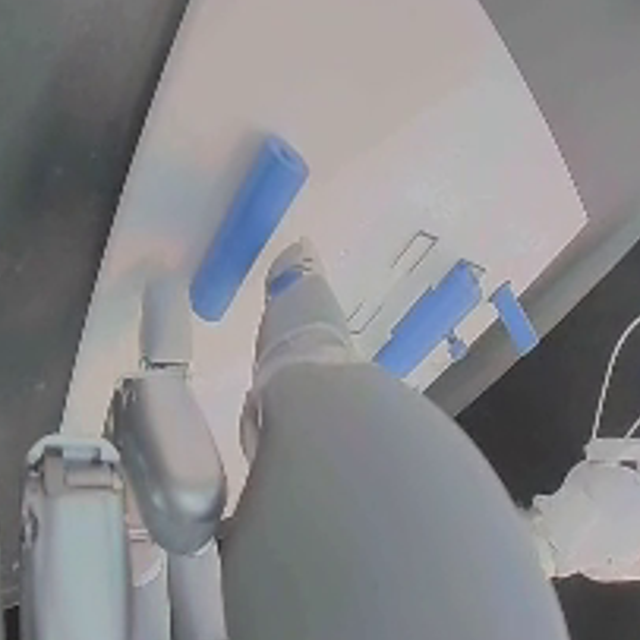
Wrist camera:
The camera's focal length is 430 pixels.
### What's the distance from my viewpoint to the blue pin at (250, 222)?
Looks like 5 in.

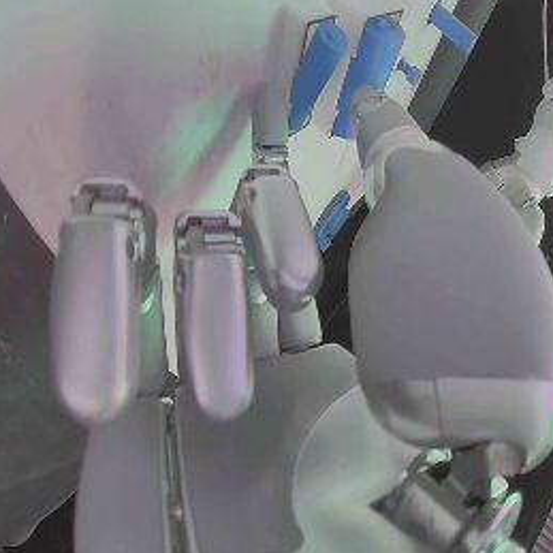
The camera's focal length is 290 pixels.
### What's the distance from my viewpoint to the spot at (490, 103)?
Looks like 23 in.

